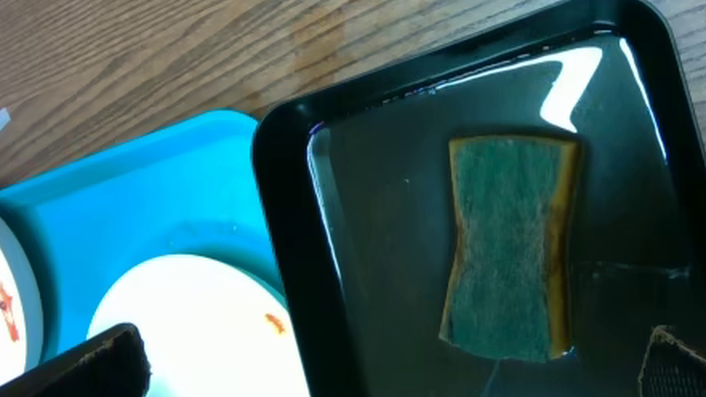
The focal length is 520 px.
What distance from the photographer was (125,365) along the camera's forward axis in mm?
94

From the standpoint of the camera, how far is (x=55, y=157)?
38.8cm

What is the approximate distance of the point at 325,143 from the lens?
0.279 m

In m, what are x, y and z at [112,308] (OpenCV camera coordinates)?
(-0.156, 0.071, 0.356)

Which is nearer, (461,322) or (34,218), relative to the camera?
(461,322)

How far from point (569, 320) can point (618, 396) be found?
39 mm

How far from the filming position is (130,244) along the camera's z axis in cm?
35.7

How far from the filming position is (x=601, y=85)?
8.46 inches

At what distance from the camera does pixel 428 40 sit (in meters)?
0.254

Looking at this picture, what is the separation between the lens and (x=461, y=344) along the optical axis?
0.249 m

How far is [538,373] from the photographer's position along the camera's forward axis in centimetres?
24.2

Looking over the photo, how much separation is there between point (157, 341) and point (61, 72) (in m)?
0.201

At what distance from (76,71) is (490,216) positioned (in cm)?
30.9

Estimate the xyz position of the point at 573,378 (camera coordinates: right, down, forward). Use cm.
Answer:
(10.1, 8.2, 23.5)

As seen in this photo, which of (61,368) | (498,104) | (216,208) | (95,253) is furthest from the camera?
(95,253)

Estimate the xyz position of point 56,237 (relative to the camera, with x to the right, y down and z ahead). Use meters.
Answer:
(-0.211, 0.027, 0.390)

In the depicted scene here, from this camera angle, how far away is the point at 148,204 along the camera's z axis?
346mm

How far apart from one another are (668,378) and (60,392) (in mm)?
94

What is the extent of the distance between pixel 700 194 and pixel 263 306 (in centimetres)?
22.9

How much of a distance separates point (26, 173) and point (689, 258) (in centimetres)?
43.4

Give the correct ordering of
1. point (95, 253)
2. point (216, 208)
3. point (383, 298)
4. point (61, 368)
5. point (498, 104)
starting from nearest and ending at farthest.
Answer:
1. point (61, 368)
2. point (498, 104)
3. point (383, 298)
4. point (216, 208)
5. point (95, 253)

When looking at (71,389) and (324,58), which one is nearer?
(71,389)

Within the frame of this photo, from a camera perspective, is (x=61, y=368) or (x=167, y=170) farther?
(x=167, y=170)
